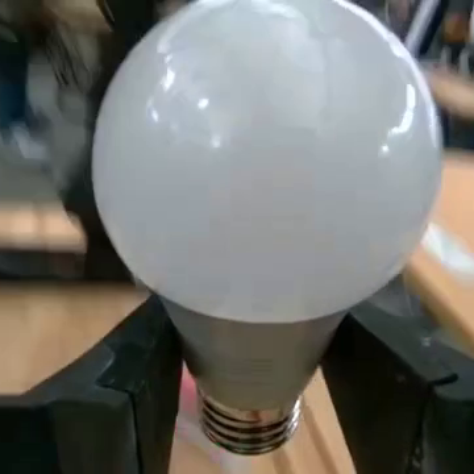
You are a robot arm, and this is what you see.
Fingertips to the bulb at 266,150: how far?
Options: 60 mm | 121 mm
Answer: 60 mm
